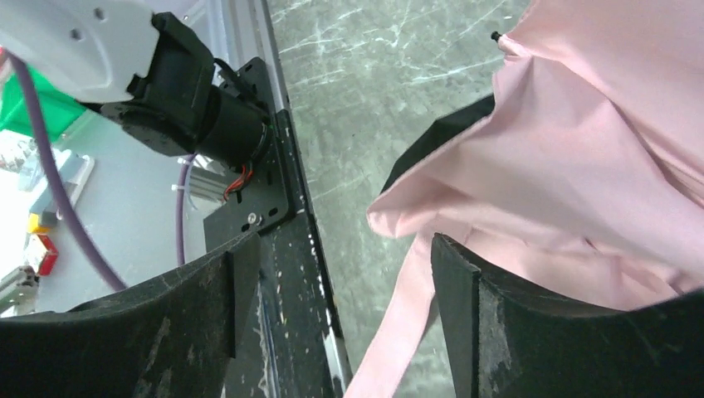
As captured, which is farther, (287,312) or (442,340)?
(287,312)

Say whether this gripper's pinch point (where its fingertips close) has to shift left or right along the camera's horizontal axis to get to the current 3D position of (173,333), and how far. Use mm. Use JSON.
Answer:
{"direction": "left", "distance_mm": 37}

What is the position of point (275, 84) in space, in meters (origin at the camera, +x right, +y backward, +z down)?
(-0.089, -0.384, -0.120)

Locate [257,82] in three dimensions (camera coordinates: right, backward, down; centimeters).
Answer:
(-10.8, -38.6, -12.3)

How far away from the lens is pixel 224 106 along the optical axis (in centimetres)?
30.8

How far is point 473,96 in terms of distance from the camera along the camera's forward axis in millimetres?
264

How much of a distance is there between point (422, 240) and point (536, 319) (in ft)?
0.62

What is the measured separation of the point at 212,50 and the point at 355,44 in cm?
22.3

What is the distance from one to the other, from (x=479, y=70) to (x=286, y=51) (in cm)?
21.8

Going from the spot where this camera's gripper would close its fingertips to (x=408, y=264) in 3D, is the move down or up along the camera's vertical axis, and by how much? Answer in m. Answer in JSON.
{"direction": "down", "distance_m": 0.029}

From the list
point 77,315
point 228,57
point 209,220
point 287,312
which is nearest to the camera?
point 77,315

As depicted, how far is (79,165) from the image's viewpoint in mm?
538

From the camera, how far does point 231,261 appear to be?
119mm

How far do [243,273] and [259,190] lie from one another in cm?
21.7

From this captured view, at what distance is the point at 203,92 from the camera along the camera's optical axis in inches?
10.84

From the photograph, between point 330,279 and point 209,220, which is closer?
point 330,279

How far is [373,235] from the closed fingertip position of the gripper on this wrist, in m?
0.13

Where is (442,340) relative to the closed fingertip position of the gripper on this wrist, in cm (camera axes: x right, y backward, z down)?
(6.0, -8.1, 7.3)

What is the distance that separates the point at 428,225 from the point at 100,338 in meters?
0.20

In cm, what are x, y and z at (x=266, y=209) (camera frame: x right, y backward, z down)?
(-8.4, -32.8, 1.1)

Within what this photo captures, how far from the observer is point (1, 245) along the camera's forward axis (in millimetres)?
580

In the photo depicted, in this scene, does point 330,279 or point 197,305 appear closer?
point 197,305

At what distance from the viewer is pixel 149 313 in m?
0.07

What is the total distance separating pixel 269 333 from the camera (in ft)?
0.97

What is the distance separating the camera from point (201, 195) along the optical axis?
0.39m

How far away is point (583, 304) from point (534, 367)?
19 mm

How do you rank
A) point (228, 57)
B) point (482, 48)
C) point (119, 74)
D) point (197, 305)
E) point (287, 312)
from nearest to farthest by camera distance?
point (197, 305) < point (119, 74) < point (482, 48) < point (287, 312) < point (228, 57)
